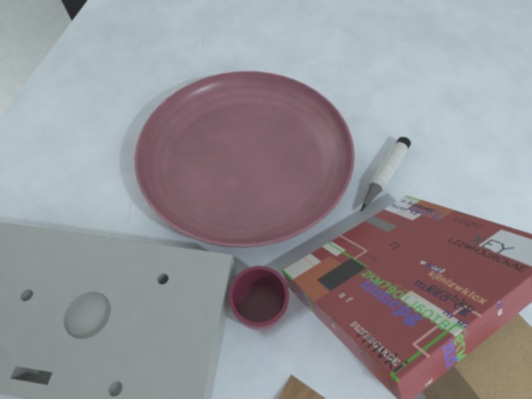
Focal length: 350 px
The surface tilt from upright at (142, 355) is 90 deg.
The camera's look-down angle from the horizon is 60 deg.
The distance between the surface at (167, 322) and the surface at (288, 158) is 21.2 centimetres.
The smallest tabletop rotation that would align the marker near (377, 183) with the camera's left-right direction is 55 deg.
